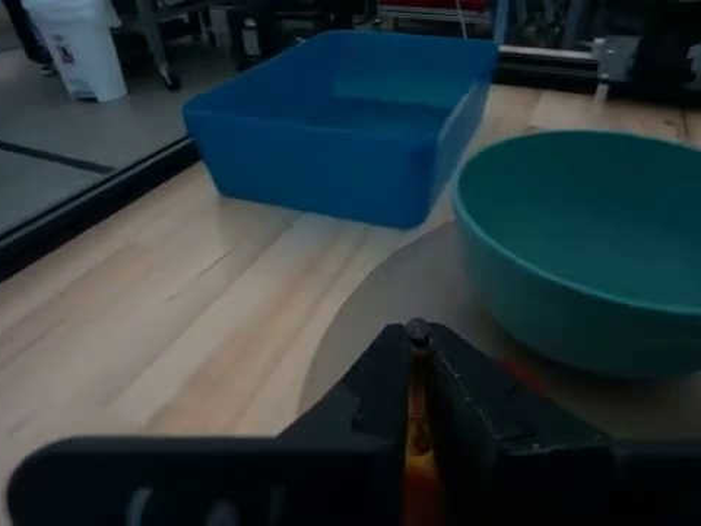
How far does the hand need to go straight ahead to be even with the teal bowl at (646, 249), in centimeters? No need to be exact. Answer in JSON.
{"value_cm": 15}
